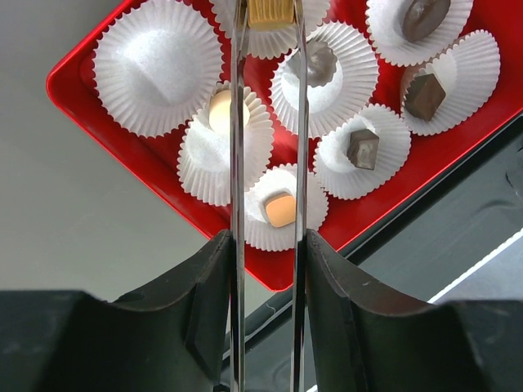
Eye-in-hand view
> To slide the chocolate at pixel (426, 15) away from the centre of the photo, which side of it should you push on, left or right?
left
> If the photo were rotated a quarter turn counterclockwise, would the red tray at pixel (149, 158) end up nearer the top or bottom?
bottom
